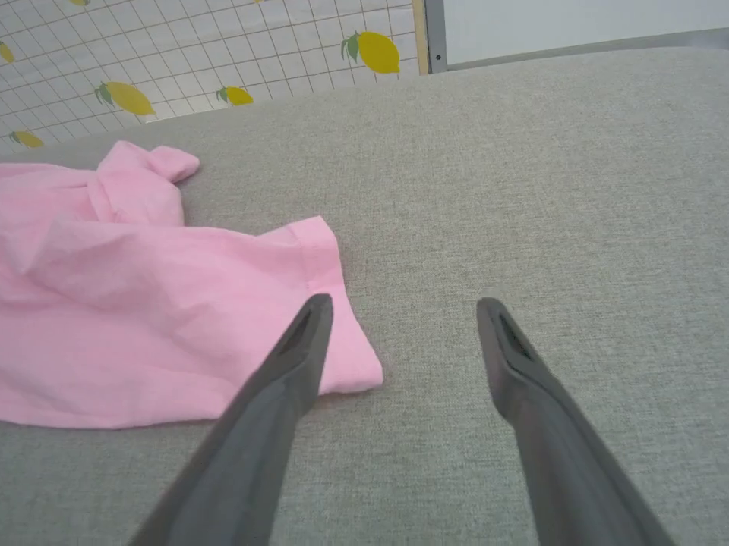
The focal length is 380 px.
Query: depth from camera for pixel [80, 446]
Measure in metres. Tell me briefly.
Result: The z-distance from the camera to pixel [80, 446] is 0.183 metres.
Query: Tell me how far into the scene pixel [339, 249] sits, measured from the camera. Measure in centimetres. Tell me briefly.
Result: In camera coordinates, pixel [339, 249] has a depth of 19.9 centimetres.
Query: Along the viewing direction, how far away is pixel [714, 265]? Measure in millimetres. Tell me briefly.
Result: In camera coordinates, pixel [714, 265] has a depth of 170 millimetres.
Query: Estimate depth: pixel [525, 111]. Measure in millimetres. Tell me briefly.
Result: Relative to the camera, pixel [525, 111] sits at a depth of 276 millimetres.
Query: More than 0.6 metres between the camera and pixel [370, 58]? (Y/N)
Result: Y.
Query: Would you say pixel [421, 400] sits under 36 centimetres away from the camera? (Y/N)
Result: Y.
